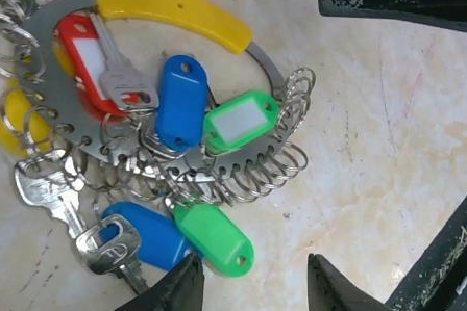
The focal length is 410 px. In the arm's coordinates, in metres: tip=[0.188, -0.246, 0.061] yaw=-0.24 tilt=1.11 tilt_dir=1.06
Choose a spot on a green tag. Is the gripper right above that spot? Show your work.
Green tag: at (204, 225)
Where the gripper would land: (209, 268)
Gap right in the picture: about -0.004 m
Gap up in the picture: about 0.021 m
Picture right, in the arm's axes = (cos(yaw), sin(yaw)) = (cos(-0.24), sin(-0.24)) = (0.971, -0.238)
Picture up, in the arm's axes = (-sin(yaw), cos(yaw)) = (0.238, 0.971)
Move = gap right * picture right + gap up * picture up = -0.004 * (0.971, -0.238) + 0.021 * (0.238, 0.971) = (0.001, 0.021) m
New position = tip + move = (0.188, -0.246) + (0.001, 0.021) = (0.189, -0.225) m
Length of the move = sqrt(0.001^2 + 0.021^2) = 0.021 m
Lined up (within 0.02 m)? 0.021 >= 0.02, so no
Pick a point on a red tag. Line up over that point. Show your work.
Red tag: at (77, 34)
Where the gripper would land: (209, 268)
Gap right in the picture: about -0.065 m
Gap up in the picture: about 0.097 m
Picture right, in the arm's axes = (cos(yaw), sin(yaw)) = (cos(-0.24), sin(-0.24)) = (0.971, -0.238)
Picture up, in the arm's axes = (-sin(yaw), cos(yaw)) = (0.238, 0.971)
Move = gap right * picture right + gap up * picture up = -0.065 * (0.971, -0.238) + 0.097 * (0.238, 0.971) = (-0.040, 0.110) m
New position = tip + move = (0.188, -0.246) + (-0.040, 0.110) = (0.148, -0.136) m
Length of the move = sqrt((-0.040)^2 + 0.110^2) = 0.117 m
Lined up already (within 0.02 m)? 0.117 >= 0.02, so no
